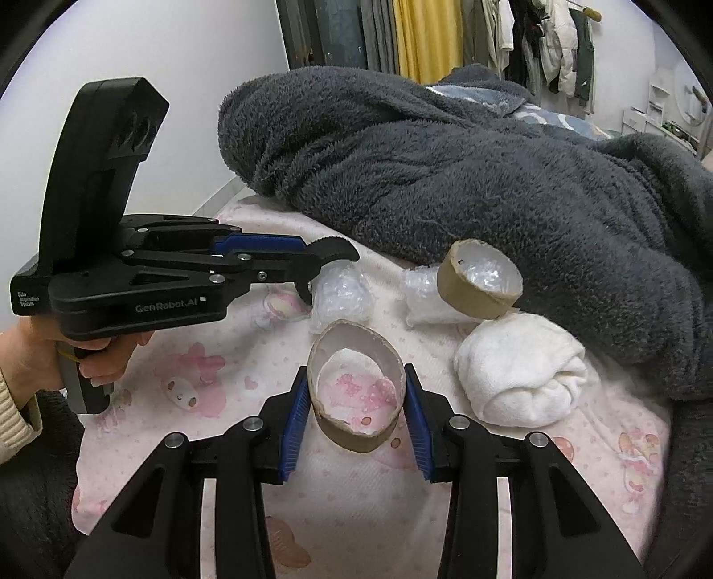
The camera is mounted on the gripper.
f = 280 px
At which pixel can you see a white wad, and how far away, in m?
521,379, 0.104 meters
For this image, determine the depth of the spot at 328,453.
0.119 meters
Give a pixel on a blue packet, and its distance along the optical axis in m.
I can't see the blue packet here.
the depth at the spot at 132,319?
0.077 meters
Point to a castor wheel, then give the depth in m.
I'd need a view that shows the castor wheel, and this one doesn't.
